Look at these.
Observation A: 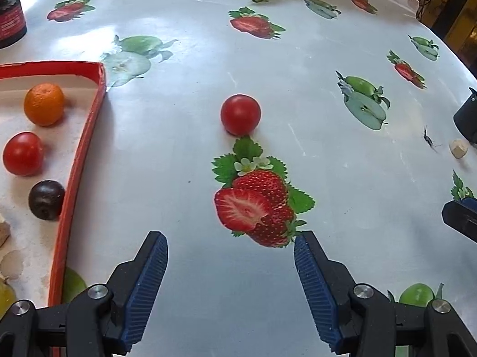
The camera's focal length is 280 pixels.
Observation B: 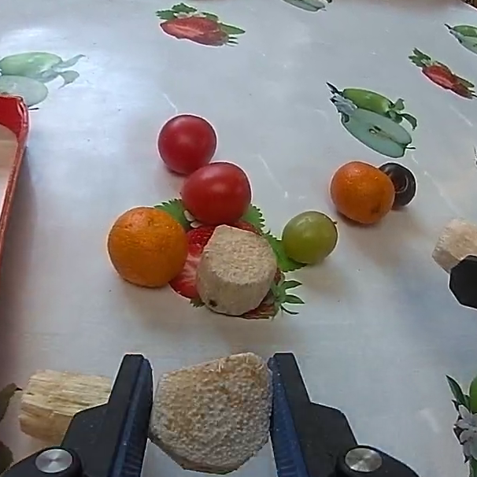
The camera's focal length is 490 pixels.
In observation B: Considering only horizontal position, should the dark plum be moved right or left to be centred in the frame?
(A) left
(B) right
(A)
